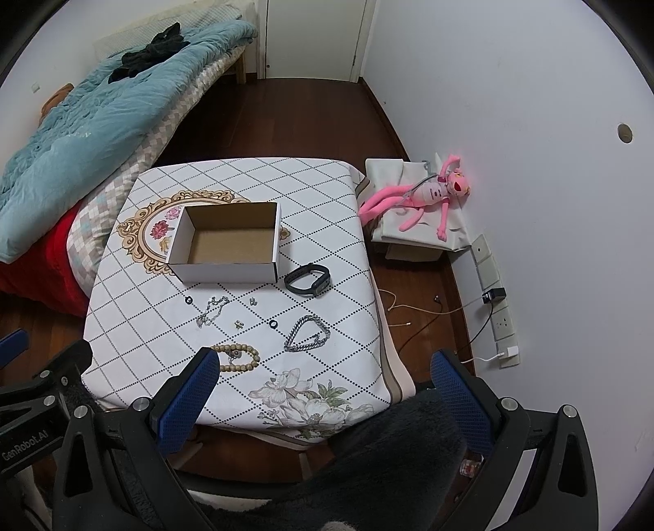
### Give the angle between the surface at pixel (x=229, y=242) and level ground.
2 degrees

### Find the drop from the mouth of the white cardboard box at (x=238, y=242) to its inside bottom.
7.0 cm

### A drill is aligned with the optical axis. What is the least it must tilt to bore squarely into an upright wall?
60 degrees

